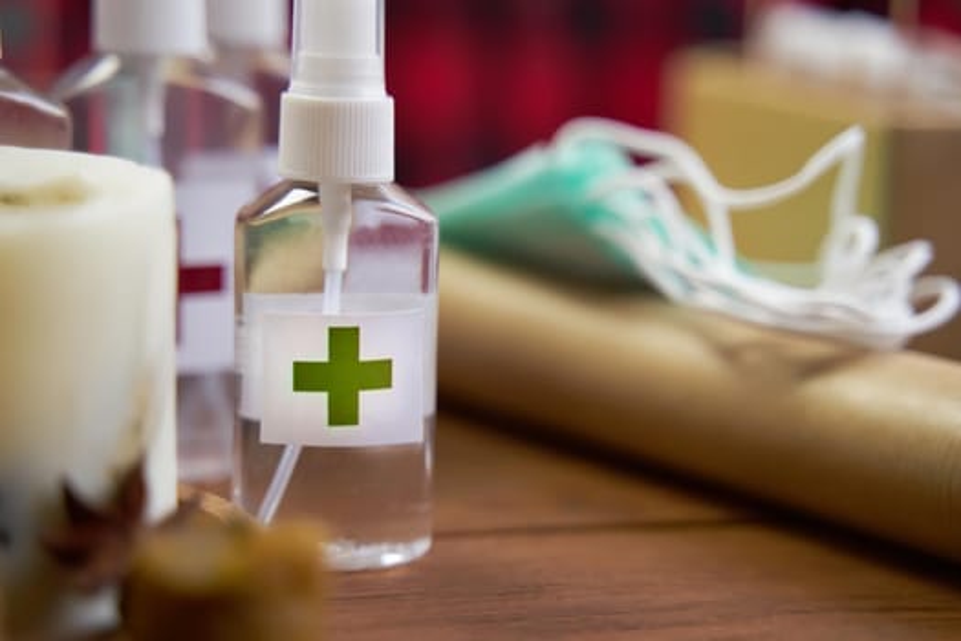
Can you tell me whether the green face mask or the green cross symbol is closer to the camera?
Answer:
The green cross symbol
Width of the green cross symbol please. In cm, please.
Answer:
1.9 cm
real length of the white label on bottle at (209, 257), in cm?
Answer:
5.0 cm
